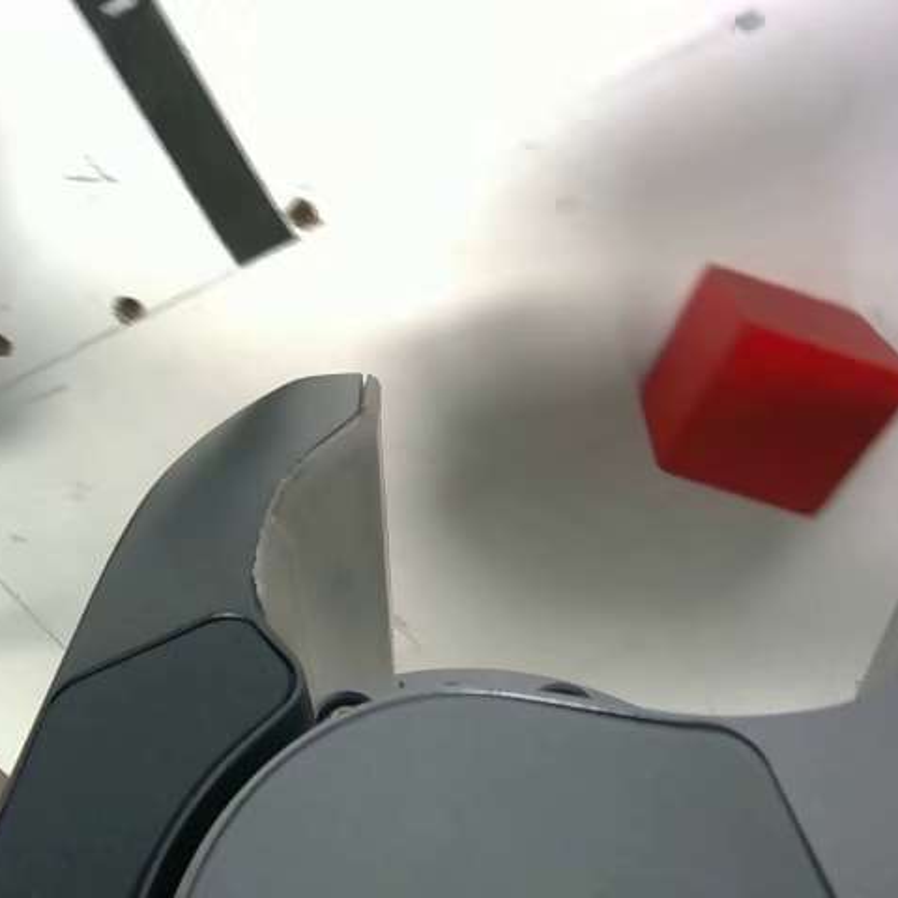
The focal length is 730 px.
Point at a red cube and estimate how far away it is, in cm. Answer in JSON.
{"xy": [777, 390], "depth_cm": 15.6}
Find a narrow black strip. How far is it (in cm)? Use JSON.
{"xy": [191, 130], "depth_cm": 18.9}
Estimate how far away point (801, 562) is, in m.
0.228
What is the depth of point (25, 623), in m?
0.319
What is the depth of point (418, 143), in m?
0.181
